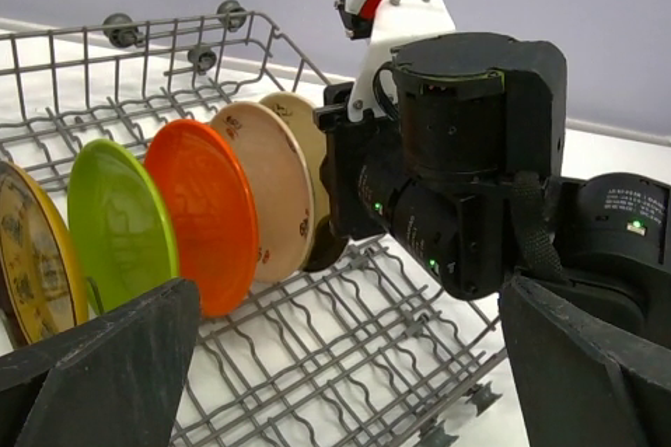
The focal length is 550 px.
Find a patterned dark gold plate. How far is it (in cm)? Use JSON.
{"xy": [38, 286], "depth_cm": 36.8}
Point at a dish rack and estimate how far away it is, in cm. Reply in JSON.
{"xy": [336, 367], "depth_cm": 45.9}
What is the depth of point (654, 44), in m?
0.779
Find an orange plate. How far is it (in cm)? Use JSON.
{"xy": [196, 174], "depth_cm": 41.1}
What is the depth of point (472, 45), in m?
0.232
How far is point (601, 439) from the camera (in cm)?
8.7
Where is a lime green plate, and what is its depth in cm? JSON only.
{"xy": [119, 220], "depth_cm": 38.7}
